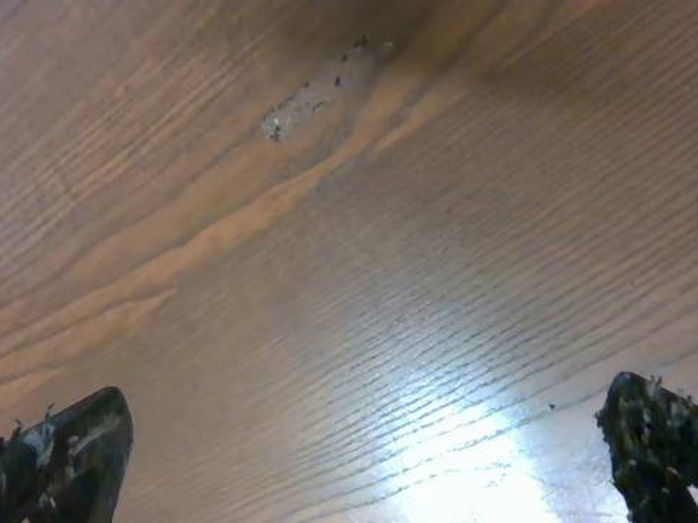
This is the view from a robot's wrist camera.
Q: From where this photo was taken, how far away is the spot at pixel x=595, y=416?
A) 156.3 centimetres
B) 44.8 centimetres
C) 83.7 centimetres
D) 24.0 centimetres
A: D)
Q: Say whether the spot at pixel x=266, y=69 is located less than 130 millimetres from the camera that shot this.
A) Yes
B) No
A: B)
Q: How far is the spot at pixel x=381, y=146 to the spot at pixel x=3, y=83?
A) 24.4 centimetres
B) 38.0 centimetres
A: A)
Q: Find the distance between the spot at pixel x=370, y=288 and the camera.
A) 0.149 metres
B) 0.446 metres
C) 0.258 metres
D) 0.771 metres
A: C)
